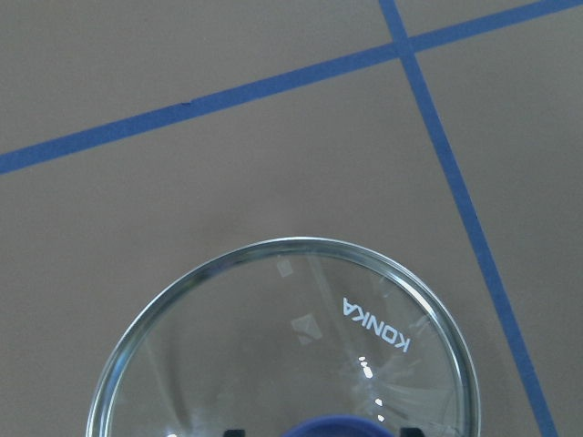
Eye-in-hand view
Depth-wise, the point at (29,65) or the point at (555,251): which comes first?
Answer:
The point at (29,65).
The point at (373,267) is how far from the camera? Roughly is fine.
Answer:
22 cm.
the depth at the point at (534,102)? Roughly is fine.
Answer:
27 cm.
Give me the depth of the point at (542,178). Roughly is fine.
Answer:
26 cm.
